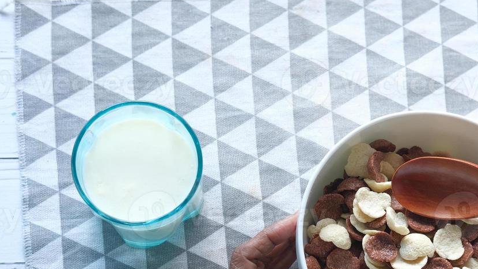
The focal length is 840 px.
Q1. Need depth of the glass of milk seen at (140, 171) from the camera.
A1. Looks like 54.7 cm.

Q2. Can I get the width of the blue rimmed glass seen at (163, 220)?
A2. The blue rimmed glass seen at (163, 220): about 8.6 cm.

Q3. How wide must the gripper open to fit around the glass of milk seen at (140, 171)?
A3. 8.3 cm wide.

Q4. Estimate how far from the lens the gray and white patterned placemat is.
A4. I'd estimate 60.5 cm.

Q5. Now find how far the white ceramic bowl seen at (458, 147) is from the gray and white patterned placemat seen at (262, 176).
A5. I'd say 14.6 cm.

